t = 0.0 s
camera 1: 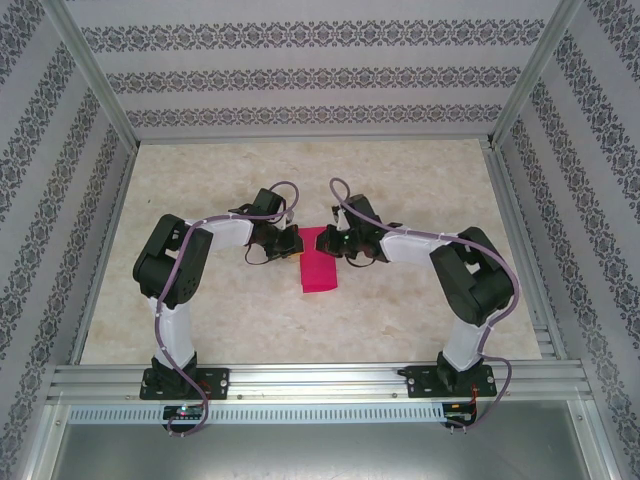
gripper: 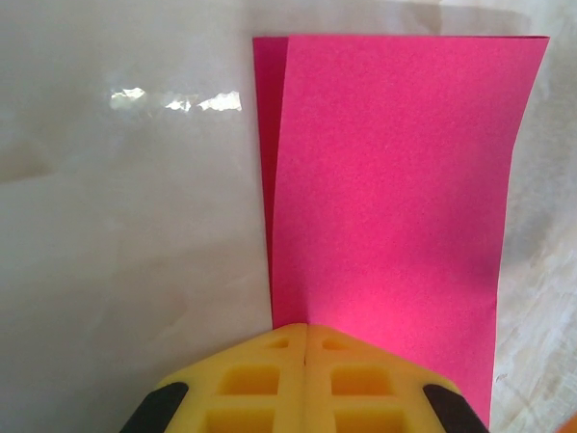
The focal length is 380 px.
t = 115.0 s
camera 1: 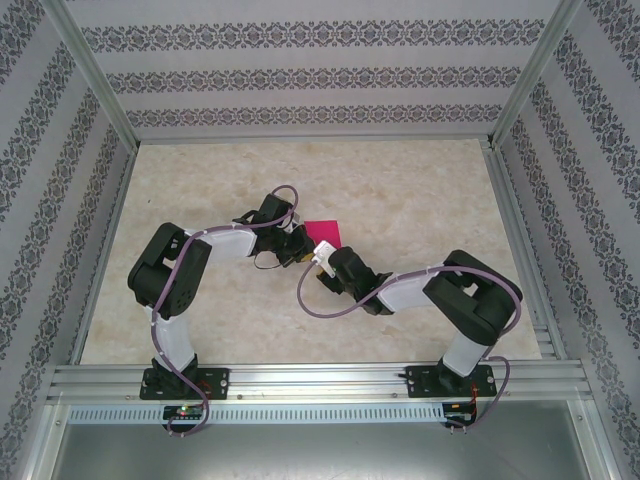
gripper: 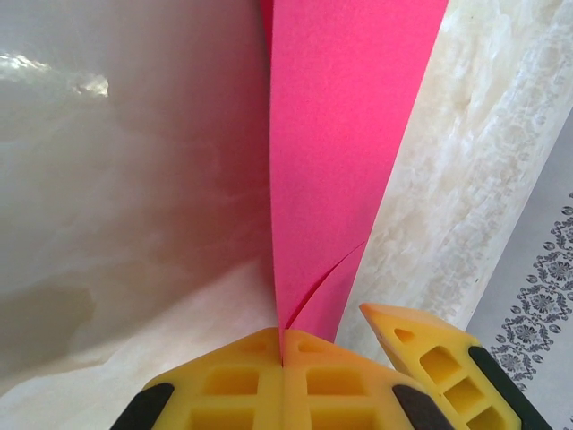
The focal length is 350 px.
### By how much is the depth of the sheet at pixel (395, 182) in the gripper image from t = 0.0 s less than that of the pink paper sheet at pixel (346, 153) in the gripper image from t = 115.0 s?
3.2 cm.

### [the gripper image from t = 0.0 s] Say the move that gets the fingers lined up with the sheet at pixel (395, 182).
Right 2.2 cm, up 3.6 cm.

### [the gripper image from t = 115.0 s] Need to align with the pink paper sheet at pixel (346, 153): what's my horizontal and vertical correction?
Right 2.2 cm, up 3.8 cm.

